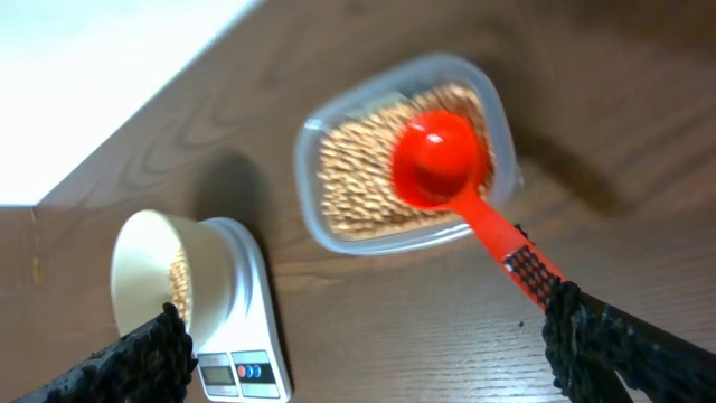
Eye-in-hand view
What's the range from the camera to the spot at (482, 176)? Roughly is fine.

22 cm

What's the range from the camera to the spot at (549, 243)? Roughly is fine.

26 cm

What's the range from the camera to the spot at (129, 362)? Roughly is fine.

8 cm

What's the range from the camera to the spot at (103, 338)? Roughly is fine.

68 cm

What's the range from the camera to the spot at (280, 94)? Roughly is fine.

42 cm

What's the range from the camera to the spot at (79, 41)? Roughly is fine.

44 cm

